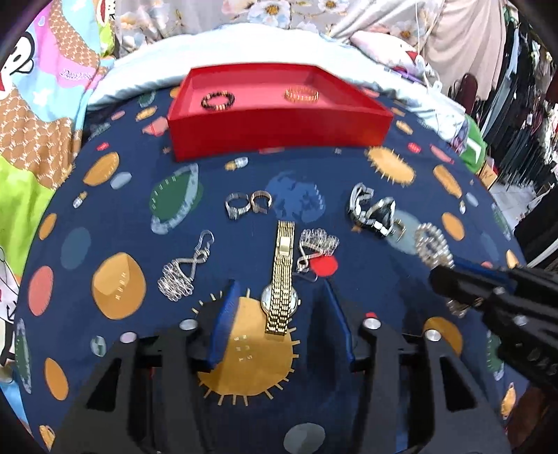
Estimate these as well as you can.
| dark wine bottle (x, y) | Can't see any dark wine bottle |
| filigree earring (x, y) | 315,243 |
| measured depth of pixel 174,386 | 0.045 metres |
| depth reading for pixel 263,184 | 0.180 metres |
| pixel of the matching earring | 182,269 |
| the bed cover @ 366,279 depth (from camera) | 0.139 metres |
